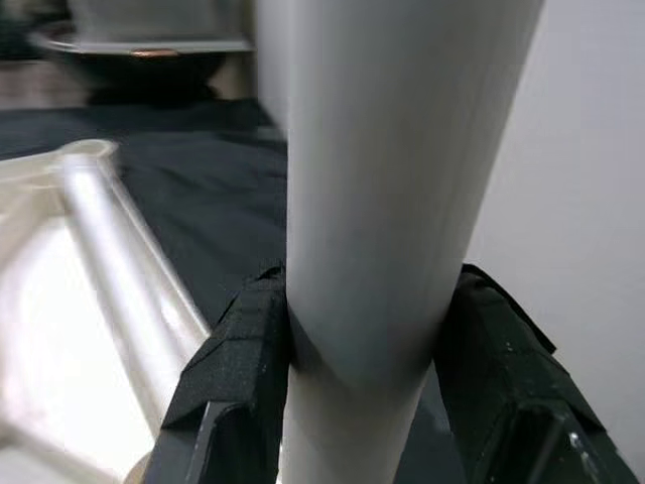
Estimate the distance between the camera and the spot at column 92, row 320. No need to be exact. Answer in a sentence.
The z-distance from the camera to the spot at column 92, row 320 is 287 mm.
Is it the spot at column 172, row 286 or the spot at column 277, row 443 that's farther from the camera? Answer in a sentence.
Of the spot at column 172, row 286 and the spot at column 277, row 443, the more remote from the camera is the spot at column 172, row 286.
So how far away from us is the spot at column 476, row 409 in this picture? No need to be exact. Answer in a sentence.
The depth at the spot at column 476, row 409 is 71 mm.
